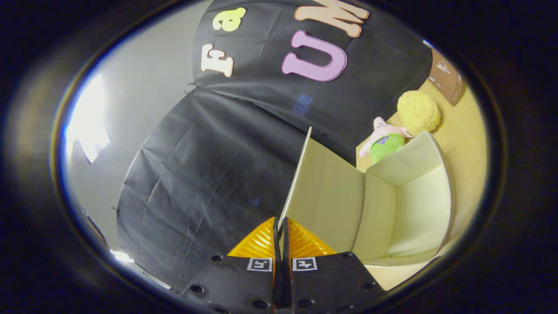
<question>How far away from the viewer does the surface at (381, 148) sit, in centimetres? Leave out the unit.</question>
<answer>38.2</answer>
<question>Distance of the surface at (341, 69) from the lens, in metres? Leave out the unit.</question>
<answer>0.498</answer>
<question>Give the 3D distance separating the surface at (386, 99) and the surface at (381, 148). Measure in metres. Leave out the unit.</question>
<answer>0.402</answer>
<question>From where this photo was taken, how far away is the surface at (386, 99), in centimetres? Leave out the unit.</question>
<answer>51.4</answer>
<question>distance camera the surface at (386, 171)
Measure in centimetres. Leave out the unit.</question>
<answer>28.7</answer>
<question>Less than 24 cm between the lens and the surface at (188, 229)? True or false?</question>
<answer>false</answer>
